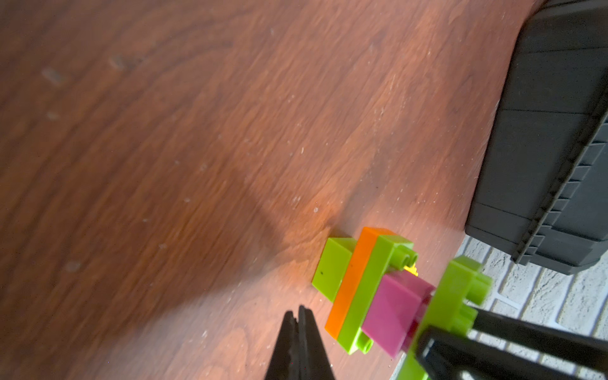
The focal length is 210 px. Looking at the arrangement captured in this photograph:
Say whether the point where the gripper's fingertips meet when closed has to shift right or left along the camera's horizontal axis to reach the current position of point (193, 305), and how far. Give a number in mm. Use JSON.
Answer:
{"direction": "left", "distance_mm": 43}

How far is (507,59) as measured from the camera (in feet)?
0.87

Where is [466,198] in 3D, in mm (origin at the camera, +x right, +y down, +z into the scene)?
(298, 3, 380)

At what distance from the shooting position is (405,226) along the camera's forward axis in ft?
0.71

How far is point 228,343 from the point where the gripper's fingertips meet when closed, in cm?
4.1

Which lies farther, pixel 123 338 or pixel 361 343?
pixel 361 343

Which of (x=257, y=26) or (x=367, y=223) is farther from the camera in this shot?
(x=367, y=223)

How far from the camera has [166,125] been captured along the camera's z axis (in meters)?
0.06

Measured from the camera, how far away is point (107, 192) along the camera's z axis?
0.190 feet

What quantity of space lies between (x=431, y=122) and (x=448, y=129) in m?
0.05

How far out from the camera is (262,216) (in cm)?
9.4

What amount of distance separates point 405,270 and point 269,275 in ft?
0.24

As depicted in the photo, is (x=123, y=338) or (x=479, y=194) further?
(x=479, y=194)

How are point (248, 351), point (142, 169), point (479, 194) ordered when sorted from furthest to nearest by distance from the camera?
point (479, 194) > point (248, 351) > point (142, 169)

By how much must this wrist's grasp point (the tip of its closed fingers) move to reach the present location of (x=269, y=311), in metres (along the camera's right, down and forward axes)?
(-0.016, 0.009, 0.023)

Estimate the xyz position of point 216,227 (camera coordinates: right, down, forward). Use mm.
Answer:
(-32, 11, 82)

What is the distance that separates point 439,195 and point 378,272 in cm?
20.4

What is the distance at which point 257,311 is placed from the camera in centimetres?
11.2

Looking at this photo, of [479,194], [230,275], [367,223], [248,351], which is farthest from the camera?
[479,194]

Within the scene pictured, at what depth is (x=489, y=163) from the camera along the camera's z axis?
36.1 centimetres

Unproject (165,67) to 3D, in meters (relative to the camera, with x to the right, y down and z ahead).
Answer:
(-0.036, -0.033, 0.057)

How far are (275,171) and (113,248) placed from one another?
0.06 m

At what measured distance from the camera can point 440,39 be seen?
0.15 m

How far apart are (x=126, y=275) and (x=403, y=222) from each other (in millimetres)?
212

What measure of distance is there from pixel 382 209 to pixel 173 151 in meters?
0.15

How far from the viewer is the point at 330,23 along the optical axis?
8.6 cm

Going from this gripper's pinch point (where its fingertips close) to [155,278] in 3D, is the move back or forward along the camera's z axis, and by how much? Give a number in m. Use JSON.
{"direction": "back", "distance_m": 0.022}
